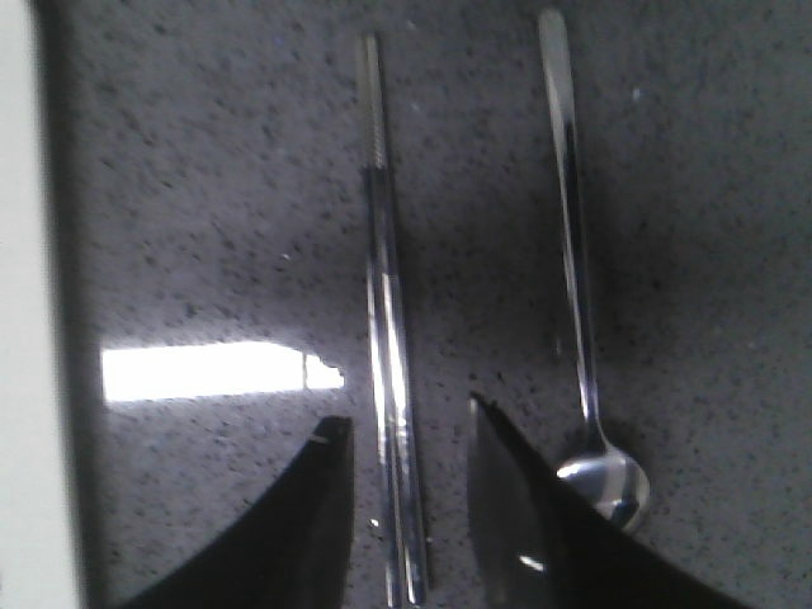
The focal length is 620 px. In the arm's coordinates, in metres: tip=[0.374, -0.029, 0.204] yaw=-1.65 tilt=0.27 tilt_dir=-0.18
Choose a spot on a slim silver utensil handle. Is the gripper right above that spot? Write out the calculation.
Slim silver utensil handle: at (404, 536)
Going straight down, the gripper lands at: (407, 365)
Offset right in the image ≈ -0.002 m
Offset up in the image ≈ -0.058 m
Image right, in the arm's axes = (cos(yaw), sin(yaw)) = (cos(-1.65), sin(-1.65)) = (-0.079, -0.997)
Image up, in the arm's axes = (-sin(yaw), cos(yaw)) = (0.997, -0.079)
Move = offset right · image right + offset up · image up = -0.002 · (-0.079, -0.997) + (-0.058) · (0.997, -0.079) = (-0.058, 0.007) m
New position = tip + move = (0.374, -0.029) + (-0.058, 0.007) = (0.316, -0.022) m
Distance to move = √((-0.058)² + 0.007²) = 0.058 m
Lined up (within 0.02 m)? 0.058 ≥ 0.02, so no
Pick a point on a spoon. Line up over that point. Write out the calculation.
Spoon: at (602, 472)
Going straight down, the gripper lands at: (407, 365)
Offset right in the image ≈ 0.065 m
Offset up in the image ≈ -0.039 m
Image right, in the arm's axes = (cos(yaw), sin(yaw)) = (cos(-1.65), sin(-1.65)) = (-0.079, -0.997)
Image up, in the arm's axes = (-sin(yaw), cos(yaw)) = (0.997, -0.079)
Move = offset right · image right + offset up · image up = 0.065 · (-0.079, -0.997) + (-0.039) · (0.997, -0.079) = (-0.044, -0.062) m
New position = tip + move = (0.374, -0.029) + (-0.044, -0.062) = (0.330, -0.091) m
Distance to move = √((-0.044)² + (-0.062)²) = 0.076 m
Lined up before the move (within 0.02 m)? 0.076 ≥ 0.02, so no
